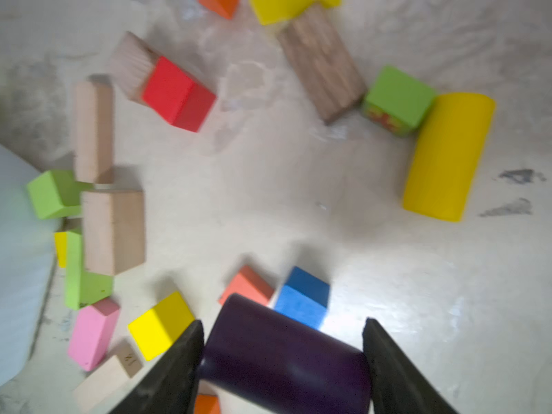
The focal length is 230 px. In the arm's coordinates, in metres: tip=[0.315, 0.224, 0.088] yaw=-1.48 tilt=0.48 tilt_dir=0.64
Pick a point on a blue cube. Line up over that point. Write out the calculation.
Blue cube: at (302, 301)
Spot straight below the gripper: (284, 338)
Offset right in the image ≈ -0.002 m
Offset up in the image ≈ -0.006 m, ignoring height (the point only appears above the landing spot because of the viewpoint)
Image right, in the arm's axes = (cos(yaw), sin(yaw)) = (cos(-1.48), sin(-1.48)) = (0.091, -0.996)
Image up, in the arm's axes = (-sin(yaw), cos(yaw)) = (0.996, 0.091)
Move = offset right · image right + offset up · image up = -0.002 · (0.091, -0.996) + (-0.006) · (0.996, 0.091) = (-0.006, 0.001) m
Target = tip + move = (0.315, 0.224) + (-0.006, 0.001) = (0.309, 0.225) m
Length of the move = √((-0.006)² + 0.001²) = 0.006 m
Already lined up (within 0.02 m)? 0.006 < 0.02, so yes
